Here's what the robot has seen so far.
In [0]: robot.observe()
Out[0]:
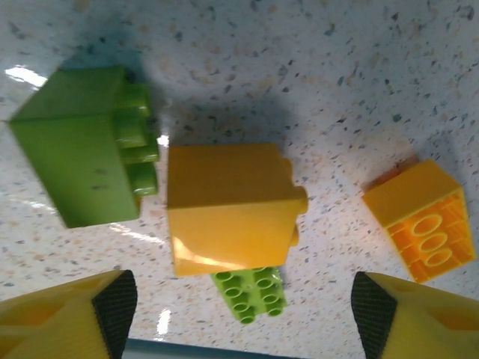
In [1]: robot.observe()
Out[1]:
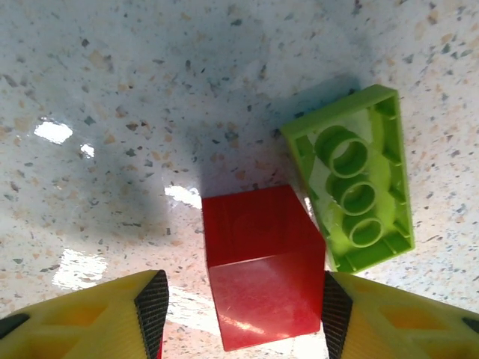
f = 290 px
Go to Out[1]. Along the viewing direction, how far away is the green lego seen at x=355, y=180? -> 9.1 cm
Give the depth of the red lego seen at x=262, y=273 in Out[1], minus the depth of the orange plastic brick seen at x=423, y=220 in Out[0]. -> -4.5 cm
